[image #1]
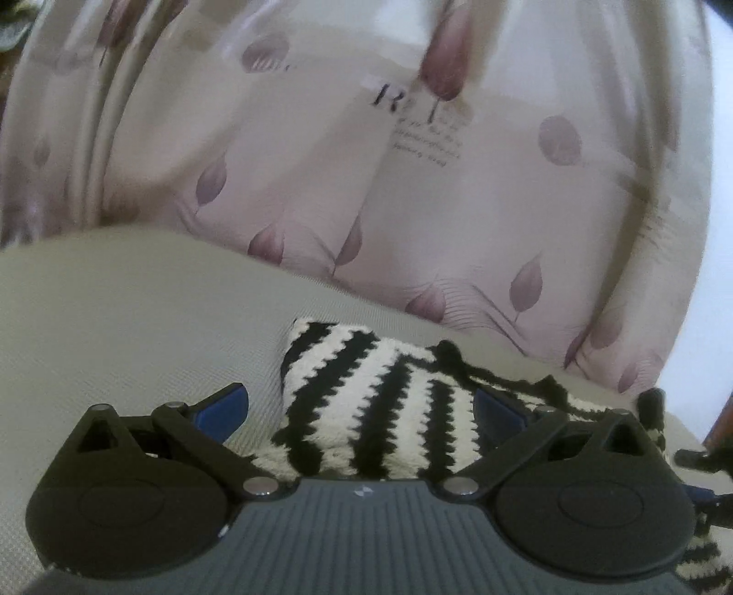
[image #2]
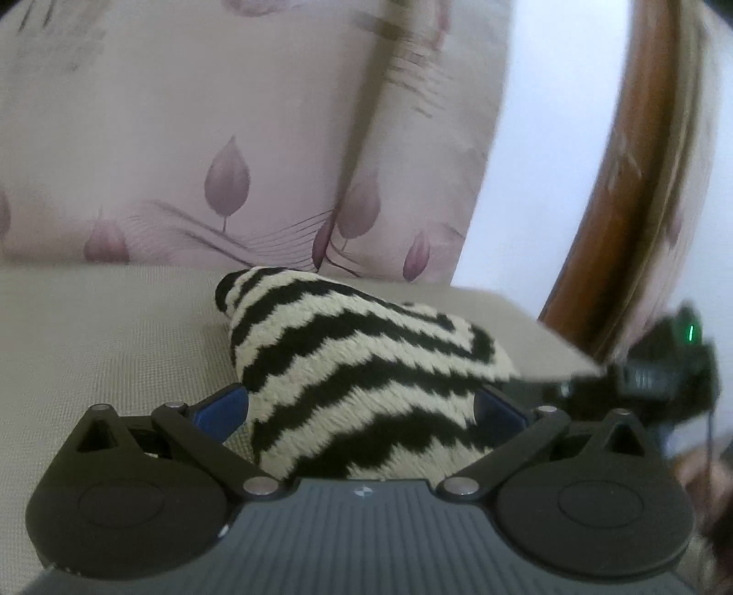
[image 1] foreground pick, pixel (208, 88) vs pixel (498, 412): Pixel (498, 412)
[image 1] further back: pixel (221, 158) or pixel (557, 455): Pixel (221, 158)
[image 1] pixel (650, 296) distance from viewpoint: 44 centimeters
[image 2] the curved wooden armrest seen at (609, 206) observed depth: 75 centimeters
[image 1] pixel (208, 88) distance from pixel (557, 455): 59 centimeters
